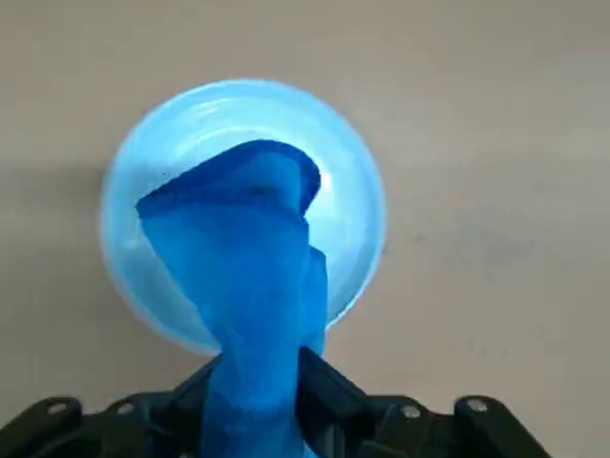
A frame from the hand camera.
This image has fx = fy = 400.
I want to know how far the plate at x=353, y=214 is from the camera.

31cm.

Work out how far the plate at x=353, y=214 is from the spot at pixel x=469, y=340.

16cm.

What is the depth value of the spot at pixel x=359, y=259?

31cm.

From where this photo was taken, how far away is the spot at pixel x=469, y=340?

35cm.

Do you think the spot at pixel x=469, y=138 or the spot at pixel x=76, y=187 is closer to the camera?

The spot at pixel x=76, y=187.

